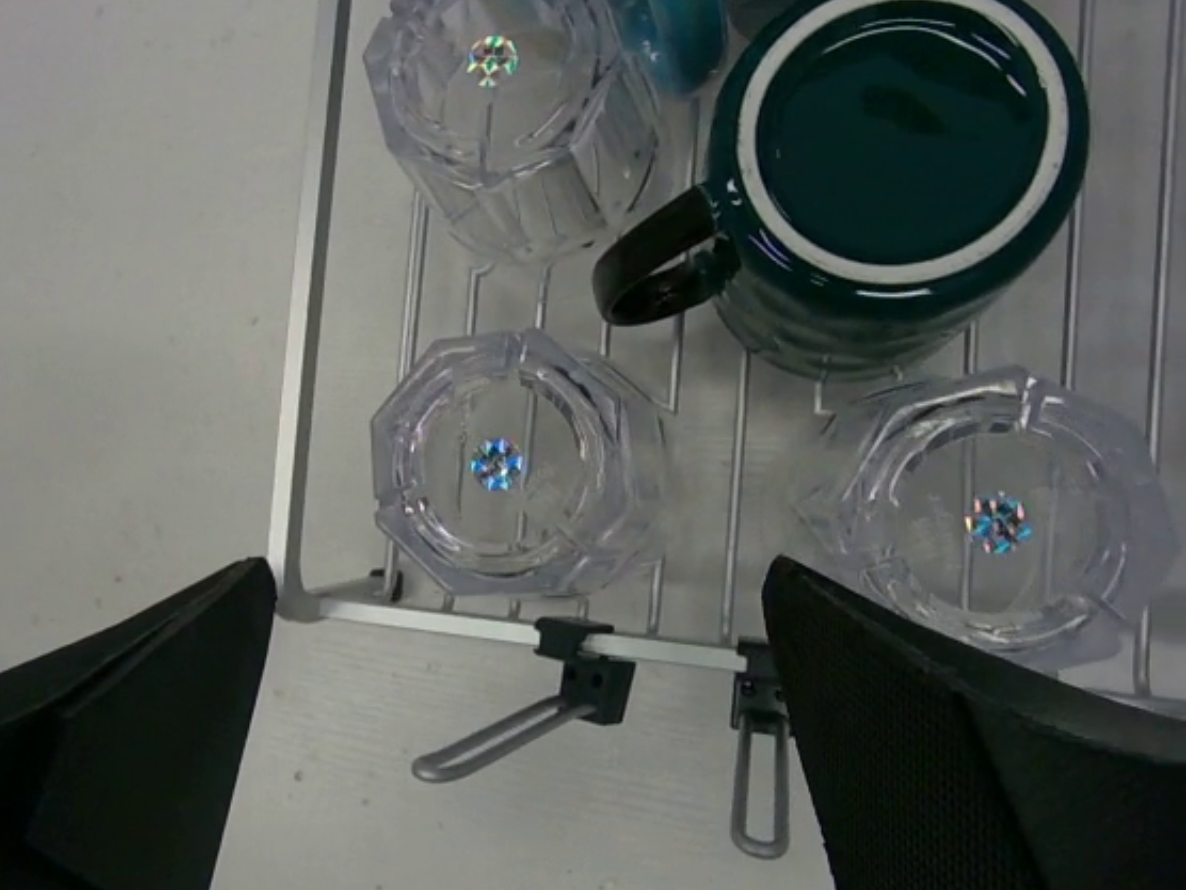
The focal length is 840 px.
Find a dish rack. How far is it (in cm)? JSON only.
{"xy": [1093, 319], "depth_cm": 28.9}
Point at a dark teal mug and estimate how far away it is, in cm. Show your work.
Position in the image: (903, 126)
Endpoints: (720, 94), (1002, 291)
Span in the image = sqrt((1002 - 720)^2 + (291 - 94)^2) = 344 px
Physical span: about 7.9 cm
Depth = focal length * physical span / span in the image = 840 * 7.9 / 344 = 19.3 cm
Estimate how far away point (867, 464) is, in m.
0.186
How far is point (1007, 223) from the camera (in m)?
0.181
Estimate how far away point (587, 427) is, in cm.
20.0
